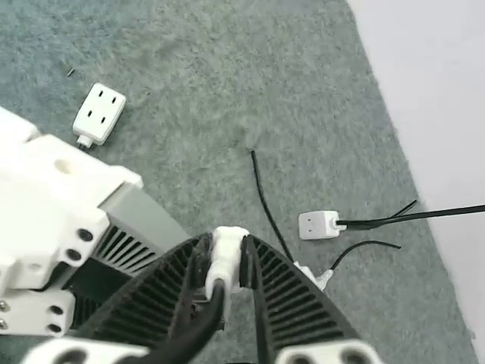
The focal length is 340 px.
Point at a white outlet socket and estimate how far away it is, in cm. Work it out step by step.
Pixel: (100, 114)
Edge pixels: (83, 144), (111, 89)
Size in the image = √((111 − 83)² + (144 − 89)²) = 62 px
True size ≈ 5.6 cm
Depth = focal length × true size ÷ size in the image = 340 × 5.6 ÷ 62 = 30.7 cm
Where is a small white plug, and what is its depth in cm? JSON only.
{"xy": [228, 262], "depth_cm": 11.9}
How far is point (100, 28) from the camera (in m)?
0.340
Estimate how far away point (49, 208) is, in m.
0.111
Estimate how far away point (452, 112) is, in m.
0.442
